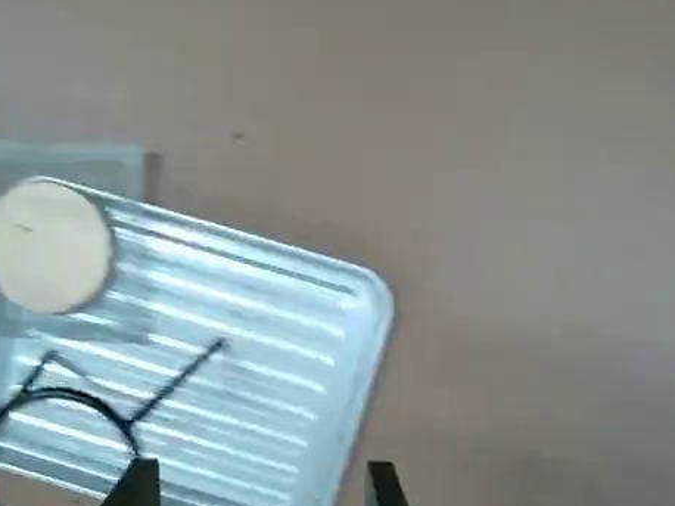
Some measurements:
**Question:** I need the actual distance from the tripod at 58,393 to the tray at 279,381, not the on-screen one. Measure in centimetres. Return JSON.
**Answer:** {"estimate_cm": 15.0}

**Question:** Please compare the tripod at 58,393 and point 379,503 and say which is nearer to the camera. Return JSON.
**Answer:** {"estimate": "point 379,503"}

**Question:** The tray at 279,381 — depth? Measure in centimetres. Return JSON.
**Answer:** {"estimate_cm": 37.2}

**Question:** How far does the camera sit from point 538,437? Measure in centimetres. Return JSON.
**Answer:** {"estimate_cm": 38.2}

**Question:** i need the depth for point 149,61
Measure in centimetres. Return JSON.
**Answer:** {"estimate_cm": 36.5}

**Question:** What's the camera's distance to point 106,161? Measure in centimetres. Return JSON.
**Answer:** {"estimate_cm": 36.6}

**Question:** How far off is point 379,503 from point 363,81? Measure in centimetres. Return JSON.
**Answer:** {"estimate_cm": 29.9}

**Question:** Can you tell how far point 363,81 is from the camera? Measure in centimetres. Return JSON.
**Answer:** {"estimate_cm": 37.0}

